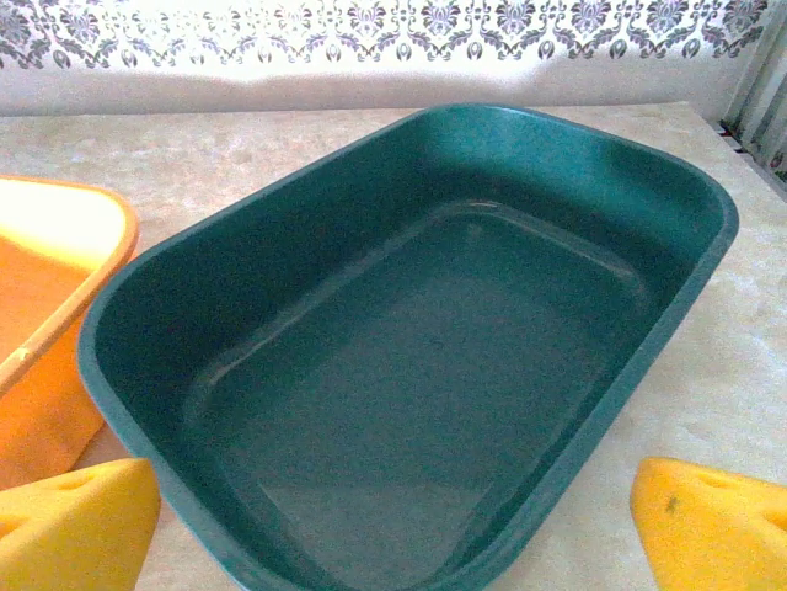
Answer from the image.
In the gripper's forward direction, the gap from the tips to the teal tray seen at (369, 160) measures 18.4 centimetres.
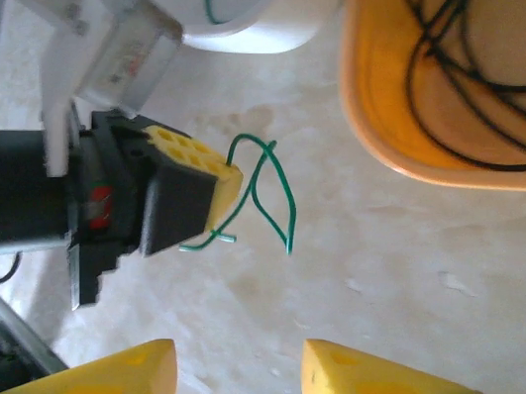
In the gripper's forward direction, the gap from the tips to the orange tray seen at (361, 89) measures 9.9 centimetres.
